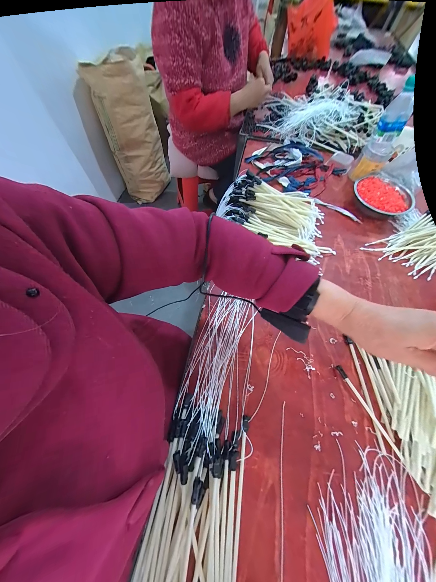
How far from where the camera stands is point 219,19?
0.603 metres

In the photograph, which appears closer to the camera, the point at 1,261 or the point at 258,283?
the point at 1,261

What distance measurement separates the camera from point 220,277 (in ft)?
0.852

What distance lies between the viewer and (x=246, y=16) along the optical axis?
26.53 inches

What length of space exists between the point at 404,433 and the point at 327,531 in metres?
0.190

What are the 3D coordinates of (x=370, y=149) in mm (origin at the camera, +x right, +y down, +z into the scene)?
(459, -427, 556)

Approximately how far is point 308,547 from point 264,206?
2.033 ft

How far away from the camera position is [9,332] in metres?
0.094

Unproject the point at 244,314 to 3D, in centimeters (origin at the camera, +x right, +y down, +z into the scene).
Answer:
(5.8, 5.1, 40.8)

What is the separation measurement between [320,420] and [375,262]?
413 mm

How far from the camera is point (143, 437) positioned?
7.45 inches

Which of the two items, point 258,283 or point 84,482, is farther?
point 258,283

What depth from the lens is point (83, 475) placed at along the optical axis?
0.132 meters

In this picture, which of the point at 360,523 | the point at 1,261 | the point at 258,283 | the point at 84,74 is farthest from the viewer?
the point at 84,74

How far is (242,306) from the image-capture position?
1.368 ft

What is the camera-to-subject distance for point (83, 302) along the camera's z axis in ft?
0.414

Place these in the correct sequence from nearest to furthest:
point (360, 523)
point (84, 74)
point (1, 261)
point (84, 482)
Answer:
point (1, 261) < point (84, 482) < point (360, 523) < point (84, 74)

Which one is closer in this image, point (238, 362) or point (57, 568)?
point (57, 568)

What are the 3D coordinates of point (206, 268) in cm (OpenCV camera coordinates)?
(-1.6, -3.1, 25.8)

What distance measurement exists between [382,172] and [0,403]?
3.130 ft

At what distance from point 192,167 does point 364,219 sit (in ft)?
2.748

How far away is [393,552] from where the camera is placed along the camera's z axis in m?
0.259

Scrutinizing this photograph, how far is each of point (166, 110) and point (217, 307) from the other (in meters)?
1.700
